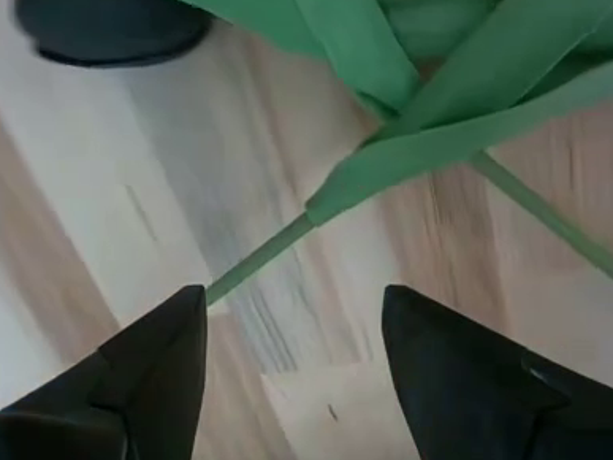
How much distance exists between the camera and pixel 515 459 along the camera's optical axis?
0.217ft

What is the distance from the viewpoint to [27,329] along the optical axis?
192mm

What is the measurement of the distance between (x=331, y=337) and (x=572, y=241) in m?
0.078

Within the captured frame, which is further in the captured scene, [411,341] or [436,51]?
[436,51]

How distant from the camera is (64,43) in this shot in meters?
0.110

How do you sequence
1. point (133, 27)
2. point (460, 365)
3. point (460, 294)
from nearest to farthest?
point (460, 365), point (133, 27), point (460, 294)

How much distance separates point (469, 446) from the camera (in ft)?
0.249

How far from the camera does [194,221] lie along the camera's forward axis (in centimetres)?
16.1

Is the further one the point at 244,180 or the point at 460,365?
the point at 244,180

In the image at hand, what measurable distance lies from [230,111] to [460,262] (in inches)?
3.20

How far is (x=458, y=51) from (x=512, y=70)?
0.040 ft

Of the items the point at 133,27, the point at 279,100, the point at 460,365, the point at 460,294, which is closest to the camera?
the point at 460,365

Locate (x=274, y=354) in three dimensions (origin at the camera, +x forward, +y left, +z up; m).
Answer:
(0.185, 0.012, -0.045)

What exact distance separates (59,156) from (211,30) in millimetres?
64

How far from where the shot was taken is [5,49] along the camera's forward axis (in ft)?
0.452

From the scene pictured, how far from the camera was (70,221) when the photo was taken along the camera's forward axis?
16.5 cm

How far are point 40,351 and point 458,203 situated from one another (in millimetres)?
168

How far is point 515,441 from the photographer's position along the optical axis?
0.066 m

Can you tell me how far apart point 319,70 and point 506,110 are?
0.152 ft

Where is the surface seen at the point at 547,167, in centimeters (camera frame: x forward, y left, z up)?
(14.3, -6.3, 1.7)

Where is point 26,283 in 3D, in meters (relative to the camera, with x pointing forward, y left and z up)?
(0.181, 0.105, -0.020)

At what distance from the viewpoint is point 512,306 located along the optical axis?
166 mm

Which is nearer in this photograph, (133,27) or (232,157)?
(133,27)
